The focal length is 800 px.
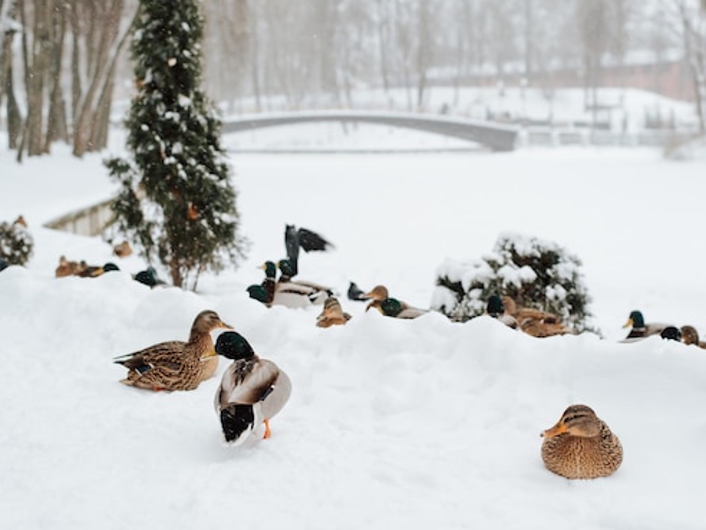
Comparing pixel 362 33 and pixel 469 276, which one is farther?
pixel 362 33

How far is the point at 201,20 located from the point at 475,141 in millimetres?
45753

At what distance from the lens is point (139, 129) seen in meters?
10.6

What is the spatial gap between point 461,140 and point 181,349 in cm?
5615

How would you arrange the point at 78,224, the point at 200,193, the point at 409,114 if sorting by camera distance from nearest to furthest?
the point at 200,193, the point at 78,224, the point at 409,114

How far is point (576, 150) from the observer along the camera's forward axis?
166 ft

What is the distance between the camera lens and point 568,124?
6368 cm

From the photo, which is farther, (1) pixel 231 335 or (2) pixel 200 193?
(2) pixel 200 193

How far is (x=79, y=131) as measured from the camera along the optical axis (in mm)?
26375

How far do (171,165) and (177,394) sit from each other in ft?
18.8

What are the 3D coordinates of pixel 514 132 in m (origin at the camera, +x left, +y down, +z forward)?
(-10.45, -8.54, 51.84)

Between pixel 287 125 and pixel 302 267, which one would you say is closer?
pixel 302 267

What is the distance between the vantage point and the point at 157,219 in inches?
429

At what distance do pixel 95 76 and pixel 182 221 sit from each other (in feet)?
50.5

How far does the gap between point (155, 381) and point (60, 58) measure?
2176 cm

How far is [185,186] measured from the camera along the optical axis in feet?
34.8

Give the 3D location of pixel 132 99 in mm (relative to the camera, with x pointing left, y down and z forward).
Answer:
(2877, -2156, 10595)

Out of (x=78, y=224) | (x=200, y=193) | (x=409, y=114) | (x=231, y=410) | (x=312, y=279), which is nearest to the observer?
(x=231, y=410)

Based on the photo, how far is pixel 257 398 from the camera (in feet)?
13.7

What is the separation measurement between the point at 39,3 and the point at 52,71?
17.8ft

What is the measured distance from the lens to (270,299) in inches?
338

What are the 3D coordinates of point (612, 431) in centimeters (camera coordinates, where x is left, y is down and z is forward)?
(-133, 86, 410)

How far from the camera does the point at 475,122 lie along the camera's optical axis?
53.7 metres
